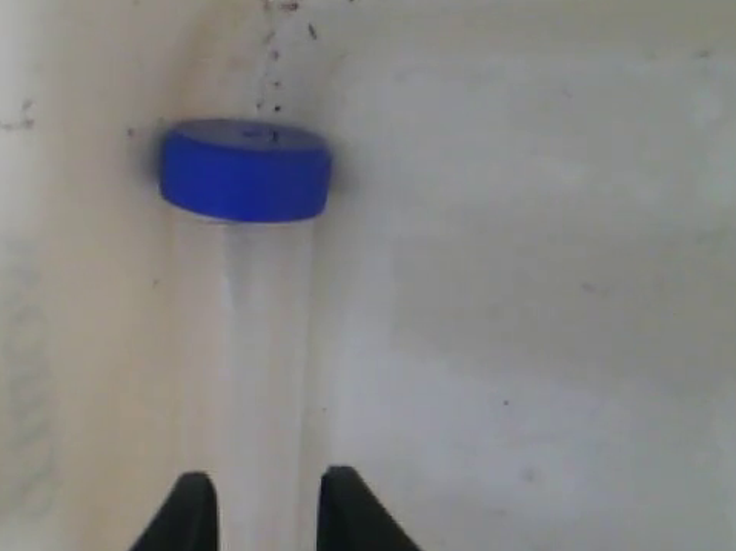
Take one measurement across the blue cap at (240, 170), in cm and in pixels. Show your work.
True size ≈ 3.4 cm
Edge pixels: (156, 165), (329, 177)
Size in the image = √((329 − 156)² + (177 − 165)²) = 173 px
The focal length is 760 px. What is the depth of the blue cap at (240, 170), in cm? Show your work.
Depth = focal length × true size ÷ size in the image = 760 × 3.4 ÷ 173 = 14.9 cm
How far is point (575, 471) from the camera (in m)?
0.155
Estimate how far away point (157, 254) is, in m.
0.171
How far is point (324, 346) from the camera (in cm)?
17.1
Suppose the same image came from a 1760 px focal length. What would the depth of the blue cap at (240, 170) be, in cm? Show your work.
Depth = focal length × true size ÷ size in the image = 1760 × 3.4 ÷ 173 = 34.6 cm
